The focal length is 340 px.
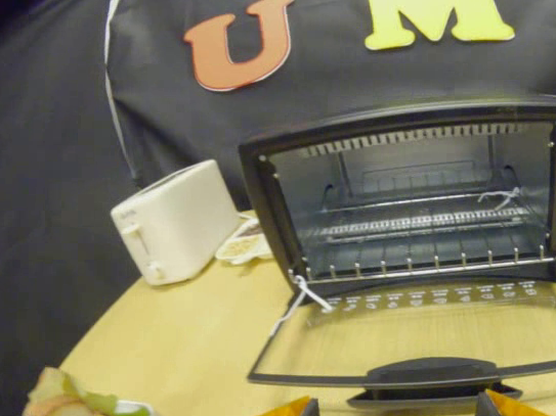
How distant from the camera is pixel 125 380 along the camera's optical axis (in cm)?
33.7

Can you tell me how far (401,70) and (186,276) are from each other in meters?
0.622

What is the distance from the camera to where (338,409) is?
20.8cm

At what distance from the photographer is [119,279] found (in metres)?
0.872

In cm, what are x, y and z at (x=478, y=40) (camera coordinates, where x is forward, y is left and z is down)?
(55.9, -37.1, -45.9)

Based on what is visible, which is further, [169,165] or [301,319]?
[169,165]

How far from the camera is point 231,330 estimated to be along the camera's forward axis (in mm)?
367

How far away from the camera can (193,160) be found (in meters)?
0.882

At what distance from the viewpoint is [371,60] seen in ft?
2.182

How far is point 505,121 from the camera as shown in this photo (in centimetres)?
20.9

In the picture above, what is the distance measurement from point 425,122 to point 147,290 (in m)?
0.545

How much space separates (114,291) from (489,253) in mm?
918

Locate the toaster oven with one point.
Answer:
(440, 191)

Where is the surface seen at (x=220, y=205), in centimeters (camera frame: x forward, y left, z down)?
(60.5, 10.4, -0.8)

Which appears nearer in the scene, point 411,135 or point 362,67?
point 411,135

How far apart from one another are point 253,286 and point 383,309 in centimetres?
20.3

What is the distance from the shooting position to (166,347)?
14.86 inches

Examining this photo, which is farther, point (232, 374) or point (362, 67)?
point (362, 67)
